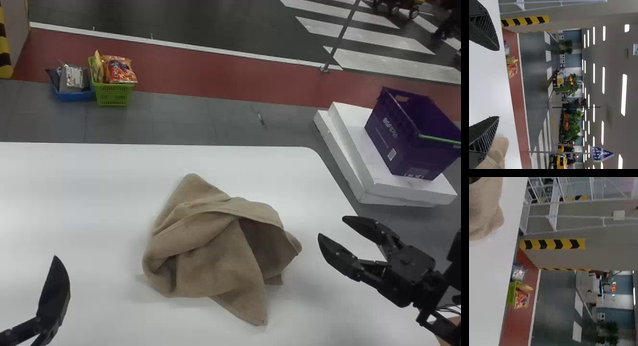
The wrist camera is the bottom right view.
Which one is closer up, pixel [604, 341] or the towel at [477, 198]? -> the towel at [477, 198]
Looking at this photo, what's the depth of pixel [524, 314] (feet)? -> 9 feet
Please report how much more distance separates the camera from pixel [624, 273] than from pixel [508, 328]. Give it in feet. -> 39 feet
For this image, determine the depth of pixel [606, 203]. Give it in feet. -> 8 feet
